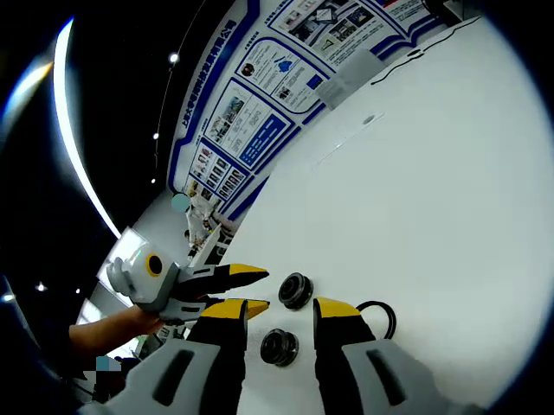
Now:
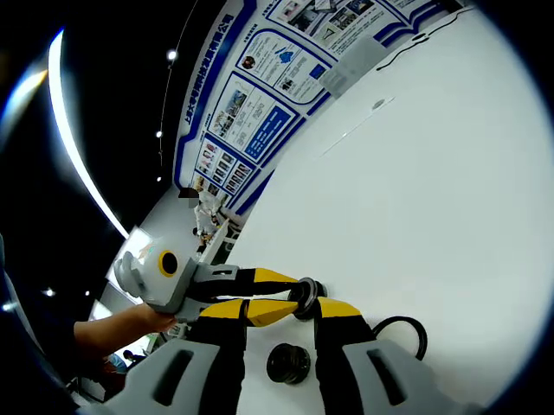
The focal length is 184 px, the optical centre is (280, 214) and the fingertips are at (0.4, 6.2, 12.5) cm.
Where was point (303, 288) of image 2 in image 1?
[293, 281]
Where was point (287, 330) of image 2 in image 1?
[278, 318]
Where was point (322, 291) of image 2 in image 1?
[309, 285]
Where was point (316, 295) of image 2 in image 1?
[304, 288]
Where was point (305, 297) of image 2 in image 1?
[295, 289]
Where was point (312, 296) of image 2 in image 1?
[301, 289]
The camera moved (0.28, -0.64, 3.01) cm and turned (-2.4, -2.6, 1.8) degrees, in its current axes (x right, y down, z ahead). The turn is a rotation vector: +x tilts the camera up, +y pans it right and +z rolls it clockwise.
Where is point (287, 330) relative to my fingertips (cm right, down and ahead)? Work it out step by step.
Match in image 1: (278, 318)
Lens distortion: too large to triangulate
Depth by eye: about 17.6 cm
Right of the camera: about 0.8 cm
Down from the camera: about 13.1 cm
Offset = (right, down, depth) - fingertips = (0.8, 13.1, 17.6) - (0.4, 6.2, 12.5) = (0.4, 6.9, 5.1) cm
If I closed now, would that point be between the fingertips? no
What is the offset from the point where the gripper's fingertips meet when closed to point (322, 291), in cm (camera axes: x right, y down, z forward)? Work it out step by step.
Match in image 1: (309, 285)
Lens distortion: too large to triangulate
Depth by eye: about 16.4 cm
Right of the camera: about 4.1 cm
Down from the camera: about 7.6 cm
Offset = (right, down, depth) - fingertips = (4.1, 7.6, 16.4) - (0.4, 6.2, 12.5) = (3.7, 1.4, 3.9) cm
If I closed now, would that point be between the fingertips? no
